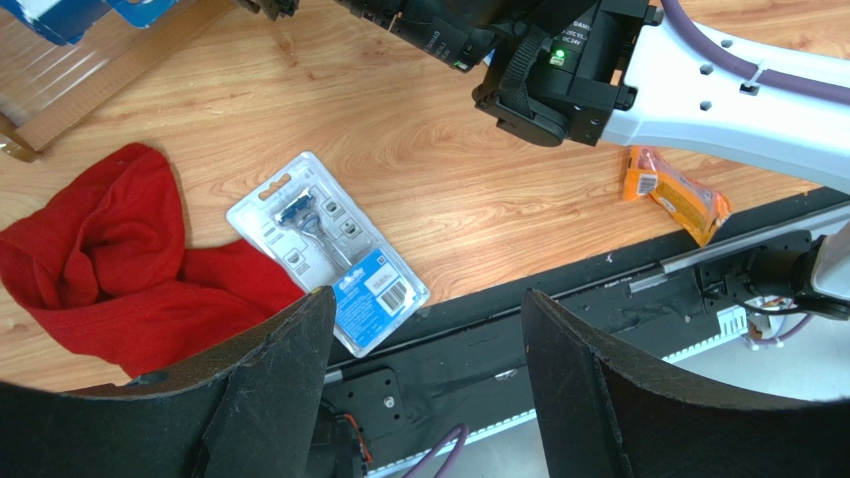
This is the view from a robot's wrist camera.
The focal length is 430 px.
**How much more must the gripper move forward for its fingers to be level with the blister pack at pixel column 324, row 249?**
Roughly 0.19 metres

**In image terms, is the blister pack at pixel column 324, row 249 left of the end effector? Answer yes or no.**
Yes

